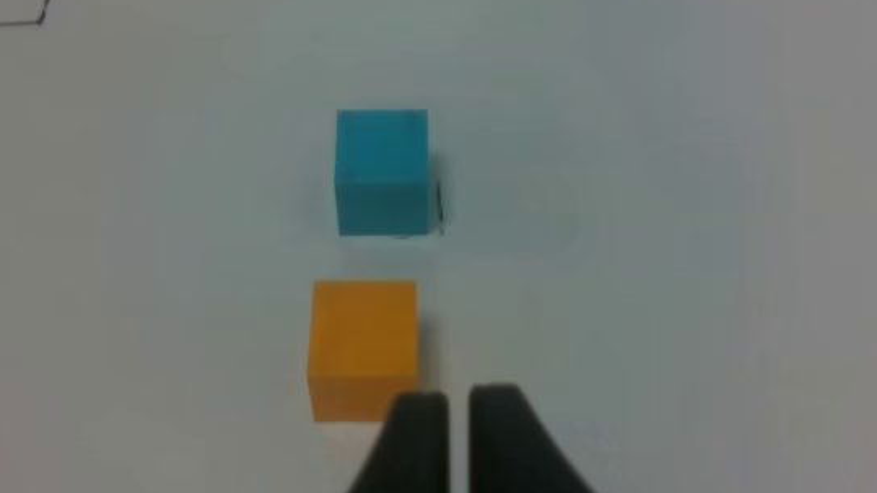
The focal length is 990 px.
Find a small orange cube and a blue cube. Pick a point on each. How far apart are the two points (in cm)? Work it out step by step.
Small orange cube: at (365, 321), depth ~ 37.2 cm
Blue cube: at (383, 191), depth ~ 41.9 cm
Offset in the image plane ~ 4.9 cm
Depth offset = 41.9 - 37.2 = 4.7 cm
Straight-line distance = sqrt(offset in the image plane**2 + depth offset**2) = sqrt(4.9**2 + 4.7**2) = 6.8 cm
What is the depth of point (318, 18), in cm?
53.2
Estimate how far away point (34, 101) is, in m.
0.49
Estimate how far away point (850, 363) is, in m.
0.41
